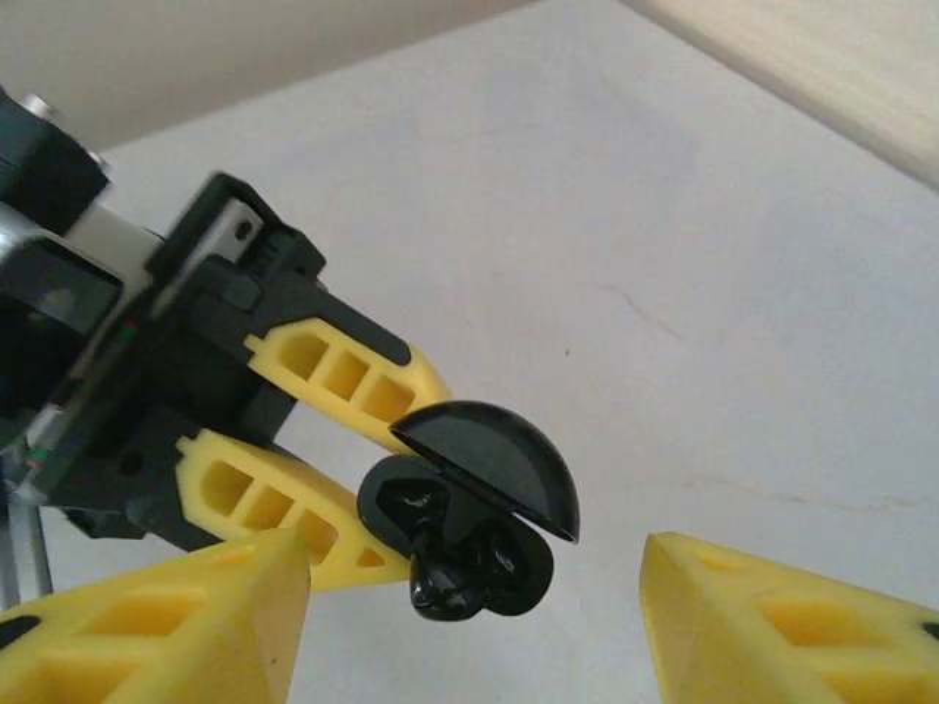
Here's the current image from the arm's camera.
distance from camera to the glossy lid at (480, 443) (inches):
5
